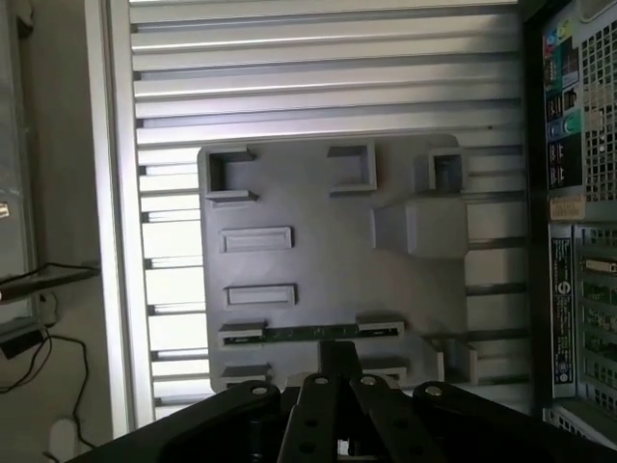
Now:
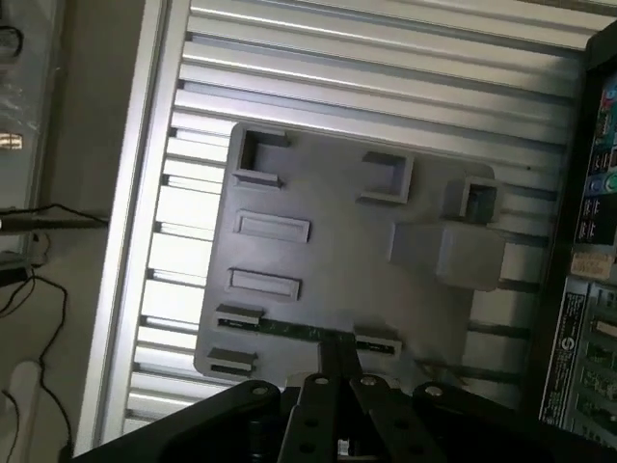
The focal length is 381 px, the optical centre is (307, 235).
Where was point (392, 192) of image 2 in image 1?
[363, 180]
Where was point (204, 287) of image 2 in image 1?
[205, 312]
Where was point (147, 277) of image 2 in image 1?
[148, 314]
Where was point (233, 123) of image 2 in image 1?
[197, 149]
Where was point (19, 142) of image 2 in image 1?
[6, 209]
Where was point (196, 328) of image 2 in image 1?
[206, 352]
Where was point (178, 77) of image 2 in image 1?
[136, 117]
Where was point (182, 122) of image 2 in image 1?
[149, 159]
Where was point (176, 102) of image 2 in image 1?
[139, 141]
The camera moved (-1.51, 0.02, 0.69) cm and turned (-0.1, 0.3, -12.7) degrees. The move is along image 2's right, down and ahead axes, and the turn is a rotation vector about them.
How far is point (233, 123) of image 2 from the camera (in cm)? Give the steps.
Same point in image 1: (197, 149)
Lens distortion: small
Corrected for the turn = (197, 149) rotated by (0.1, -0.3, 12.7) degrees = (217, 126)
Disparity in x = 217 - 233 = -16 px
Pixels from centre = 217 - 307 = -90 px
Depth = (focal length × move right - pixels from centre × move ahead) / disparity = (381 × (-1.51) - (-90) × 0.69) / (-16) = (-575.31 - (-62.1)) / (-16) = -513.21 / (-16) = 32.1 cm
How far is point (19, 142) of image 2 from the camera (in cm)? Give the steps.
Same point in image 1: (6, 209)
Lens distortion: small
Corrected for the turn = (6, 209) rotated by (0.1, -0.3, 12.7) degrees = (16, 142)
Disparity in x = 16 - 19 = -3 px, too small to triangulate
Estimated depth ≈ 99.6 cm
